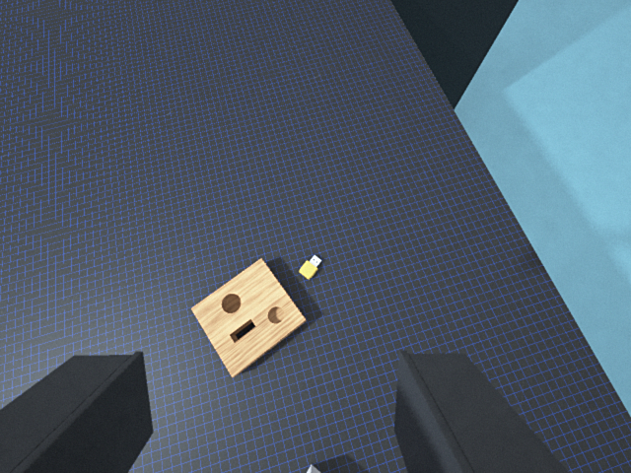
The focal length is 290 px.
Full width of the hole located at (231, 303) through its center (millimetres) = 24 mm
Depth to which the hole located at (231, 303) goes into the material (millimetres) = 20 mm
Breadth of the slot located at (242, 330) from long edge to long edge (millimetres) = 11 mm
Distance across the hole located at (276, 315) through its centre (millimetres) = 20 mm
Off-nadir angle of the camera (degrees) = 19°
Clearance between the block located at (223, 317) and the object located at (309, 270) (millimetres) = 29 mm
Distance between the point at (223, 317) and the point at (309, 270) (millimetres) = 120 mm
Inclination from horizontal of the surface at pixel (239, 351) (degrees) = 0°
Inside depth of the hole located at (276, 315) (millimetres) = 10 mm
